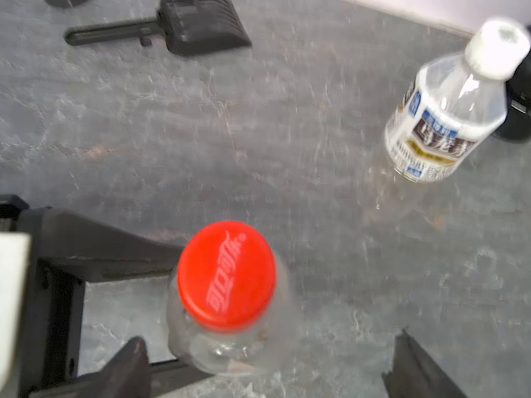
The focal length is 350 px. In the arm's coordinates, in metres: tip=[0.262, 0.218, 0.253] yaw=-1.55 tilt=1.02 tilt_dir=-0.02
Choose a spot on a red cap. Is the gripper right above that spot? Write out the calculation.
Red cap: pixel (226, 273)
Spot straight below the gripper: (249, 381)
Gap right in the image ≈ -0.014 m
Gap up in the image ≈ 0.020 m
Image right, in the arm's axes = (cos(yaw), sin(yaw)) = (cos(-1.55), sin(-1.55)) = (0.021, -1.000)
Image up, in the arm's axes = (-sin(yaw), cos(yaw)) = (1.000, 0.021)
Move = gap right × image right + gap up × image up = -0.014 × (0.021, -1.000) + 0.020 × (1.000, 0.021) = (0.020, 0.014) m
New position = tip + move = (0.262, 0.218) + (0.020, 0.014) = (0.282, 0.232) m
Length of the move = √(0.020² + 0.014²) = 0.024 m
Lined up (within 0.02 m)? 0.024 ≥ 0.02, so no
